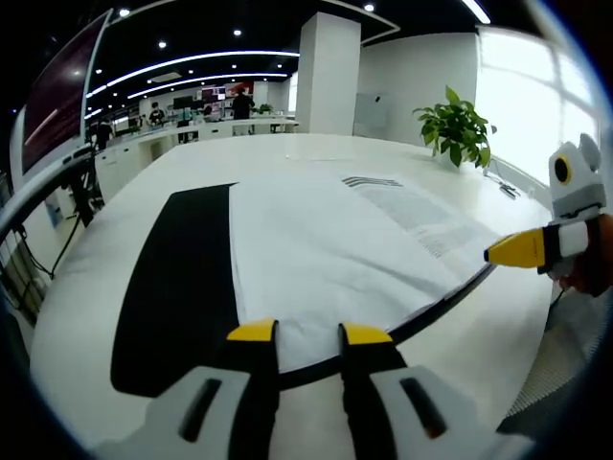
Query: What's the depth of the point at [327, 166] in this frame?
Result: 17.5in
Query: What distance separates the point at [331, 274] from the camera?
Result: 6.3in
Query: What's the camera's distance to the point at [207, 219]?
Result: 8.8in
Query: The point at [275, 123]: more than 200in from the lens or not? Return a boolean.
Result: False
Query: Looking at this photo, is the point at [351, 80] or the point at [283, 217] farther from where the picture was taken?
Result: The point at [351, 80]
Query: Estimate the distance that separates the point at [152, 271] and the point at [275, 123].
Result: 98.6in
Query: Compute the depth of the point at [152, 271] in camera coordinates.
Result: 5.7in
